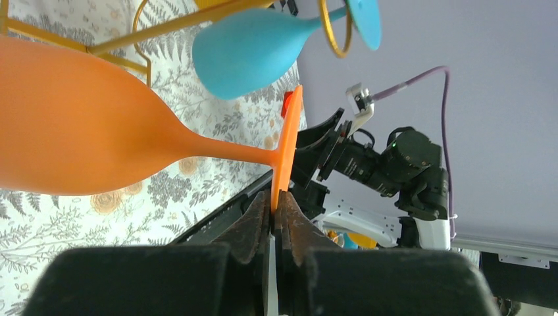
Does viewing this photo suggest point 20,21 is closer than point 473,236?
Yes

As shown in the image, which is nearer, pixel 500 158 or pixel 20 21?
pixel 20 21

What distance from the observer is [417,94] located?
74.4 cm

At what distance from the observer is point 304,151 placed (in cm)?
41.5

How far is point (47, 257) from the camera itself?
32.3cm

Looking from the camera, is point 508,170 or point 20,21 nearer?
point 20,21

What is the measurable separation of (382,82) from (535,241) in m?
0.581

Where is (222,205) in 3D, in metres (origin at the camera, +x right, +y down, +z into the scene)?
(-0.118, 0.089, 0.573)

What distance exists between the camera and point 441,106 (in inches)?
28.61

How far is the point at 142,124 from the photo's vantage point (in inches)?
4.44

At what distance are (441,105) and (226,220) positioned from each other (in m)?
0.609

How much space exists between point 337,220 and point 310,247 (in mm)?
568

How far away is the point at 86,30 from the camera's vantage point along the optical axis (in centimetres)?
35.7

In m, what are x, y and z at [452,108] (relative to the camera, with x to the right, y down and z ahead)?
(0.440, -0.133, 0.718)

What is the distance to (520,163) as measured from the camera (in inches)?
27.15

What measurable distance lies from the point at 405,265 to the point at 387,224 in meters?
0.650

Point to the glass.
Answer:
[99, 132]

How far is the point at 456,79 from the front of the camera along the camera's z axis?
0.690 metres
